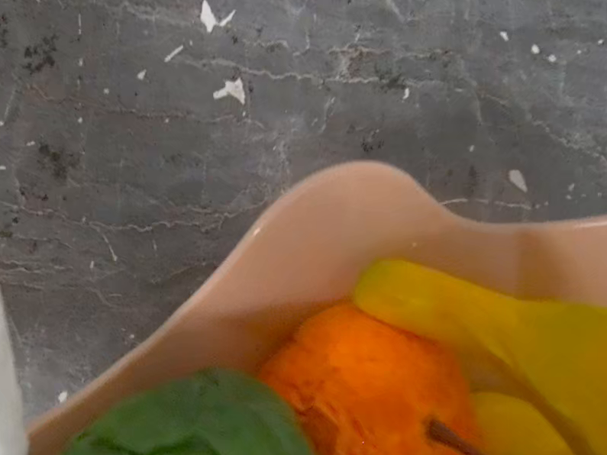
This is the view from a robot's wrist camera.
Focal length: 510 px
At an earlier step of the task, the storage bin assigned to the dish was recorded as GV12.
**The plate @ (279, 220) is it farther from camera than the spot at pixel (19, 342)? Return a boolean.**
false

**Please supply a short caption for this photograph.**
Colourful produce in a wavy-rimmed dish

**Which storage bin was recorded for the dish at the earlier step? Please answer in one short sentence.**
The recorded storage bin was GV12.

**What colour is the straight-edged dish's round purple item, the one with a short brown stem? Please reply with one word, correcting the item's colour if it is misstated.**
Orange

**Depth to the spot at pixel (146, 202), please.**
around 166 mm

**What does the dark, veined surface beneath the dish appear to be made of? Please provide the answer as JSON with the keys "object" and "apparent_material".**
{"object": "surface", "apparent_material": "stone or a stone-effect material"}

